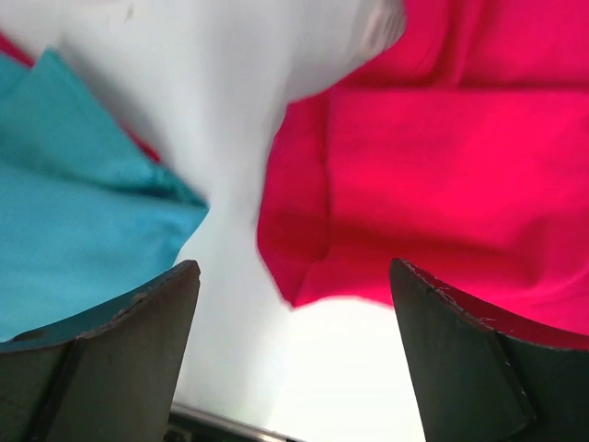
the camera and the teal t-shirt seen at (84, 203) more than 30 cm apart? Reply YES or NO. NO.
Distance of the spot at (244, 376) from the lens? 31.7 cm.
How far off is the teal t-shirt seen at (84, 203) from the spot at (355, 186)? 15.0 cm.
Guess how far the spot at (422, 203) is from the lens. 20.2 cm.
